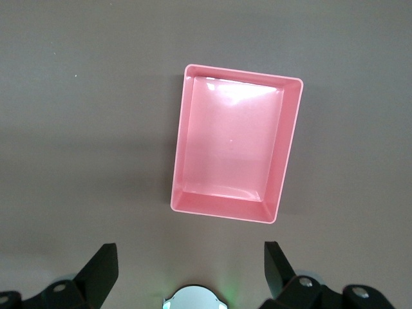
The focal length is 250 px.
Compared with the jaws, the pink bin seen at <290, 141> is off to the right.
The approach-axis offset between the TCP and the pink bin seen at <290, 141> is 367 millimetres.
